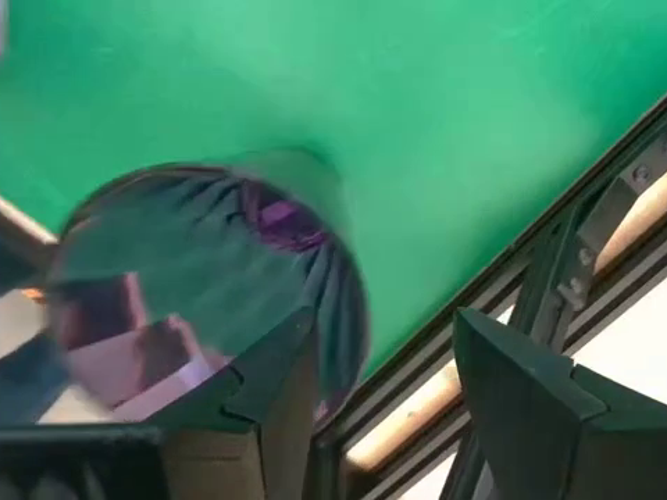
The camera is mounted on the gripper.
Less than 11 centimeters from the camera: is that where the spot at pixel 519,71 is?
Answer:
No
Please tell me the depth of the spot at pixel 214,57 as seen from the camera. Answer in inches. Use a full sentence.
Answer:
The distance from the camera to the spot at pixel 214,57 is 9.9 inches.
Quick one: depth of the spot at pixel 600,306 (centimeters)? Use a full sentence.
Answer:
The spot at pixel 600,306 appears at a camera distance of 26.6 centimeters.
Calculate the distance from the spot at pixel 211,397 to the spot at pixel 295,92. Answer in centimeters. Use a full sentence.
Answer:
The estimated distance from the spot at pixel 295,92 to the spot at pixel 211,397 is 21.9 centimeters.
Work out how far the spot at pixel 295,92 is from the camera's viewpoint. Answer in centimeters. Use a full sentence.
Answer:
The spot at pixel 295,92 appears at a camera distance of 25.3 centimeters.
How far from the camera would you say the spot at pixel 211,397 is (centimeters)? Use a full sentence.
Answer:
The distance between the lens and the spot at pixel 211,397 is 6.3 centimeters.
